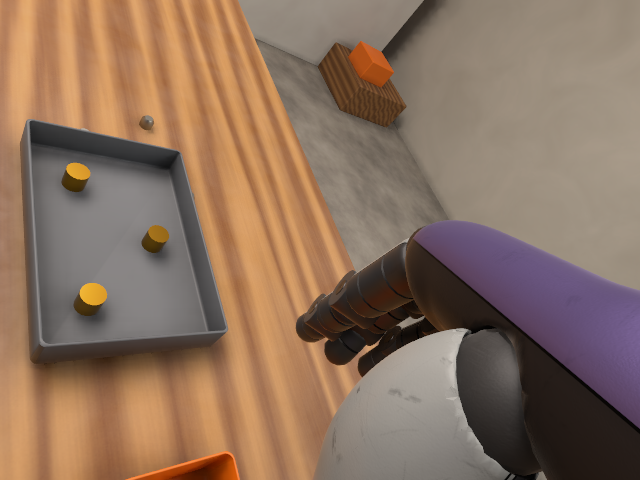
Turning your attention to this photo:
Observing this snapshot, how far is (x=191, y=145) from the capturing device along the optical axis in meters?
0.61

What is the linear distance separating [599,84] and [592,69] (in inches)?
3.95

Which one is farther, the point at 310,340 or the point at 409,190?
the point at 409,190

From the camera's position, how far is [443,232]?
0.19m

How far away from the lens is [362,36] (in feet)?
10.19

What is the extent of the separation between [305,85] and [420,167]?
1.02 m

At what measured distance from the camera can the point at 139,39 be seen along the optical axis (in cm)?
68.3

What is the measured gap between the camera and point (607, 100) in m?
2.40

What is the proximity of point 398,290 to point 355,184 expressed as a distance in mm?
2337

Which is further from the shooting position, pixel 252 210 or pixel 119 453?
pixel 252 210

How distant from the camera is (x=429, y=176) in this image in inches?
126.08

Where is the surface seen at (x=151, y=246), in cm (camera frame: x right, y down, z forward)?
(-17.4, 0.7, 46.3)

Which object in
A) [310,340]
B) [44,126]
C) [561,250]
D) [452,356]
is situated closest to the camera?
[452,356]

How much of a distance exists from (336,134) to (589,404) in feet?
9.05

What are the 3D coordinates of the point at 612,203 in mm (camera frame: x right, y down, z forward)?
(1539, -192, 2352)

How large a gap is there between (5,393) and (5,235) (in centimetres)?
14.1

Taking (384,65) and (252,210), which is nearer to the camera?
(252,210)

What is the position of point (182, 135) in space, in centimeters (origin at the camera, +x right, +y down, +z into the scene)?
(-18.9, -14.4, 61.5)

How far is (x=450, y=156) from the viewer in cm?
308.7

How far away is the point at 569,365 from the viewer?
99 mm

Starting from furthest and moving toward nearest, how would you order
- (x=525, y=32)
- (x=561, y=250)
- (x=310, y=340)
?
(x=525, y=32)
(x=561, y=250)
(x=310, y=340)

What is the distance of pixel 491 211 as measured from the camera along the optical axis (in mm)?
2841

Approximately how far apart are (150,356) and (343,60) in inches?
114.88
